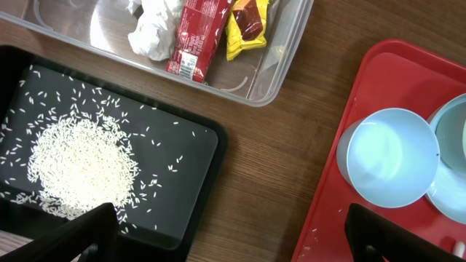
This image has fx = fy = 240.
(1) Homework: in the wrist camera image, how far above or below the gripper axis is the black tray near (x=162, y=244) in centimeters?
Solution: down 18.7
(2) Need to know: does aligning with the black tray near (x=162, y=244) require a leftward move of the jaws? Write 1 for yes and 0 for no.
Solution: 1
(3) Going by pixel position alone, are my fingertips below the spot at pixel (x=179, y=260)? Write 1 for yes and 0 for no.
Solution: 0
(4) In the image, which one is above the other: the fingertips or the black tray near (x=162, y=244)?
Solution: the fingertips
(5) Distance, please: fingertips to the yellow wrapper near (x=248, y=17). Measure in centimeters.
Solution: 23.0
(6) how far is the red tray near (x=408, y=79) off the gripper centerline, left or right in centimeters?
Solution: right 24.5
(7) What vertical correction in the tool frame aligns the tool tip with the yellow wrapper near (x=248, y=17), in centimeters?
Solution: up 7.1
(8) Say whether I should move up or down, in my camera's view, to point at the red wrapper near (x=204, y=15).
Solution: up
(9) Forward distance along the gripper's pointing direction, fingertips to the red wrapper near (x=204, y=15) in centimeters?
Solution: 20.9
